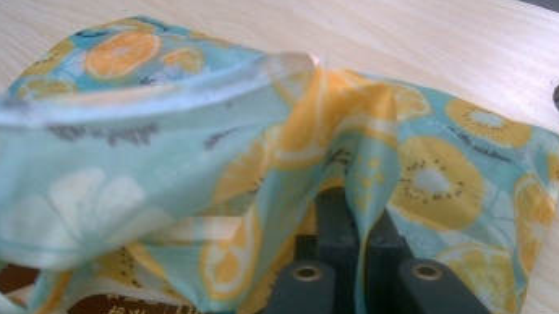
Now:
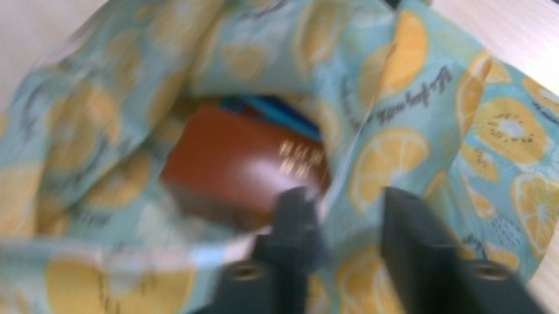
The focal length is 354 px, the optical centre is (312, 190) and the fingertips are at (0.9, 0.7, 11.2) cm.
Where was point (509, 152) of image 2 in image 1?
[431, 218]
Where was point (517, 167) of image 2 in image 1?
[442, 240]
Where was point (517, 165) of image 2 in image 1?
[442, 237]
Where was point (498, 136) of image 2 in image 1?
[414, 197]
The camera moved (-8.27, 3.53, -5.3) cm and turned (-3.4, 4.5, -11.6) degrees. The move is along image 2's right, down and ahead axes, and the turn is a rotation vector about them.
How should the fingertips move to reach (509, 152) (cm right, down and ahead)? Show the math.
Same point in image 1: (431, 218)
Lens distortion: small
Without the rotation = (431, 218) rotated by (3.4, -4.5, 11.6) degrees = (395, 217)
Parallax in x = 395 - 509 = -114 px
Pixels from centre = 395 - 312 = 83 px
Depth = (focal length · move right - pixels from centre · move ahead) / parallax = (354 · (-8.27) - 83 · (-5.3)) / (-114) = (-2927.58 - (-439.9)) / (-114) = -2487.68 / (-114) = 21.8 cm
Right of the camera ≈ 12.3 cm
Down from the camera ≈ -2.3 cm
Offset = (right, down, depth) - fingertips = (12.3, -2.3, 21.8) - (0.9, 0.7, 11.2) = (11.4, -3.0, 10.6) cm
Is that point where the fingertips would close? no
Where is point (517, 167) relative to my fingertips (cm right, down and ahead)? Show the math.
Same point in image 1: (442, 240)
Lens distortion: small
Without the rotation = (442, 240) rotated by (3.4, -4.5, 11.6) degrees = (400, 239)
Parallax in x = 400 - 517 = -117 px
Pixels from centre = 400 - 312 = 88 px
Depth = (focal length · move right - pixels from centre · move ahead) / parallax = (354 · (-8.27) - 88 · (-5.3)) / (-117) = (-2927.58 - (-466.4)) / (-117) = -2461.18 / (-117) = 21.0 cm
Right of the camera = (x - centre x) · depth / focal length = (517 - 312) · 21.0 / 354 = 12.2 cm
Down from the camera = (y - centre y) · depth / focal length = (167 - 190) · 21.0 / 354 = -1.4 cm
Offset = (right, down, depth) - fingertips = (12.2, -1.4, 21.0) - (0.9, 0.7, 11.2) = (11.3, -2.1, 9.8) cm
Is that point where the fingertips would close? no
